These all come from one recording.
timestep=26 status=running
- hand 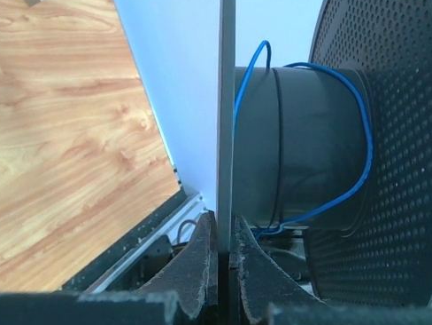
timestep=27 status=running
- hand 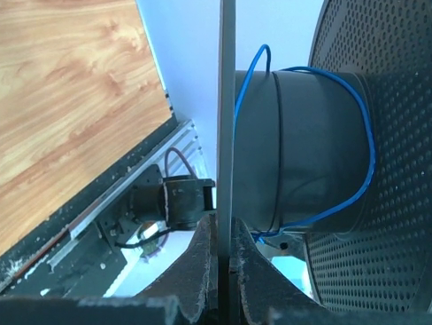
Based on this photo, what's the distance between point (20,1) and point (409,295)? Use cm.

about 55.6 cm

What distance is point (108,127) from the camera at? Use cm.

about 64.3 cm

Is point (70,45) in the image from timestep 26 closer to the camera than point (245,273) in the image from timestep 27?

no

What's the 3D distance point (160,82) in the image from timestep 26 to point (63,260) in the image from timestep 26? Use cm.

about 48.5 cm

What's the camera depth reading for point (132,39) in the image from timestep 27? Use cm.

about 73.3 cm

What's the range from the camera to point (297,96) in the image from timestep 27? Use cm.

about 17.0 cm

